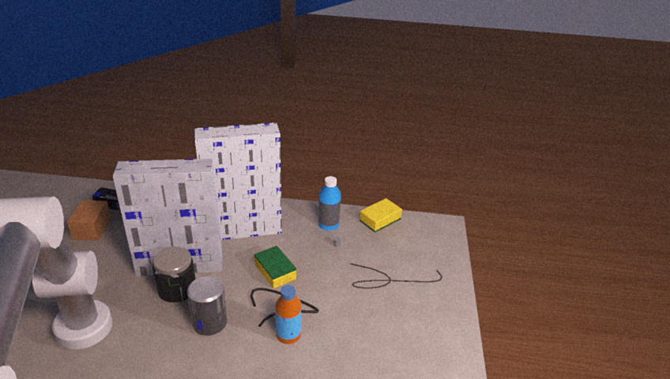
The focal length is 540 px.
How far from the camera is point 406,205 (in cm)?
290.6

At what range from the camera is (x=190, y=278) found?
1.204m

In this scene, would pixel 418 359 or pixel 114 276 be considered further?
pixel 114 276

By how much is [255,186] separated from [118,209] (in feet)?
1.411

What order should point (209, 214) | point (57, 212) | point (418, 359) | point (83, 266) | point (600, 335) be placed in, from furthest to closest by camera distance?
point (600, 335)
point (209, 214)
point (418, 359)
point (83, 266)
point (57, 212)

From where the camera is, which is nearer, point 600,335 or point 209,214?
point 209,214

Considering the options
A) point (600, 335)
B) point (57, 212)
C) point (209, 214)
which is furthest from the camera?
point (600, 335)

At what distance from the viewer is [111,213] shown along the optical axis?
1.471 m

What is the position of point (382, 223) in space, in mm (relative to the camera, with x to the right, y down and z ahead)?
(127, 91, 1451)

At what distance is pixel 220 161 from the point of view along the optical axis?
1.265 metres

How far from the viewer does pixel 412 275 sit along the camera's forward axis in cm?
132.5

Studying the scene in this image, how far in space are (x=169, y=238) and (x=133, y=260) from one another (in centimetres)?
10.9

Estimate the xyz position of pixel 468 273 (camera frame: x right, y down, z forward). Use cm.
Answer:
(33.1, 20.9, 133.8)

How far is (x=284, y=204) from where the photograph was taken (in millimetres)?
1541

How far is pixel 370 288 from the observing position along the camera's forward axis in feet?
4.200

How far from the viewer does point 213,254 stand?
1272 millimetres

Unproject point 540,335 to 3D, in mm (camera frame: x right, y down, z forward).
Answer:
(843, 599, 2211)

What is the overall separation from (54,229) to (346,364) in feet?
1.988

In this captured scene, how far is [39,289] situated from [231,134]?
50.5 centimetres

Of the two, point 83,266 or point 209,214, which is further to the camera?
point 209,214

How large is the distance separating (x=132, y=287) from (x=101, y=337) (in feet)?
0.509

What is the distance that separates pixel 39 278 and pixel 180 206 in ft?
1.000

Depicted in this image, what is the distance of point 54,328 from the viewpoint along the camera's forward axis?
110.0 cm
